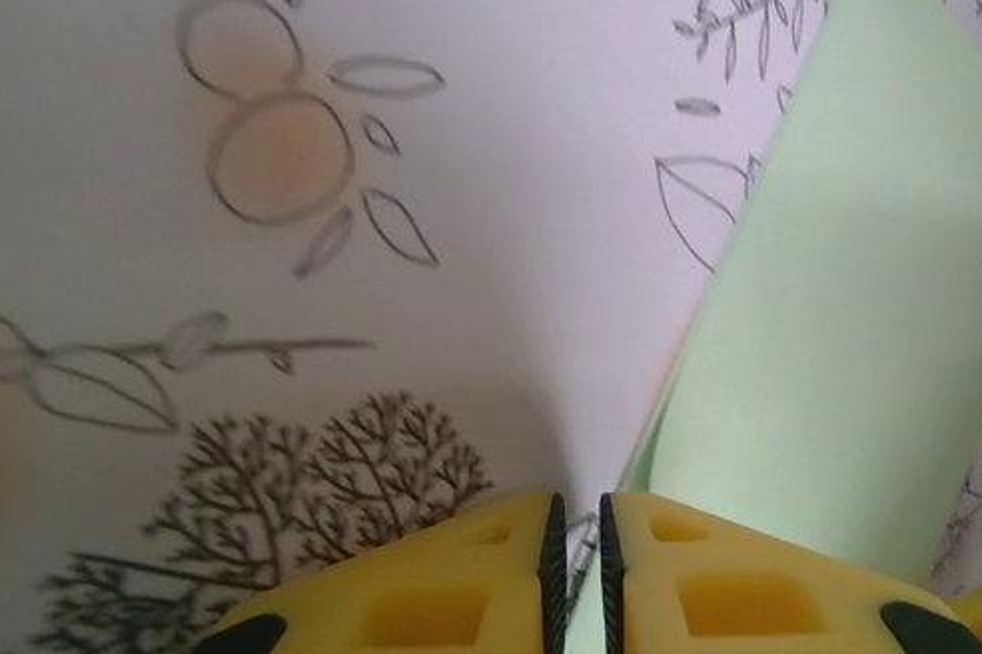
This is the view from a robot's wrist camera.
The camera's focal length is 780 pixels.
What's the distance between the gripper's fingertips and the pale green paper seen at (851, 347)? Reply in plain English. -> Distance from the fingertips to the pale green paper: 6.1 cm.
